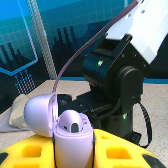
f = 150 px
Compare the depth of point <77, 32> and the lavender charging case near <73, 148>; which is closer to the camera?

lavender charging case near <73, 148>

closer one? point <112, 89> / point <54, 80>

point <112, 89>

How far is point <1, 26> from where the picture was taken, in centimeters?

66.2

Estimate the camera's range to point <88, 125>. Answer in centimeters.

7.9

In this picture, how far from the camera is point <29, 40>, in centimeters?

81.6

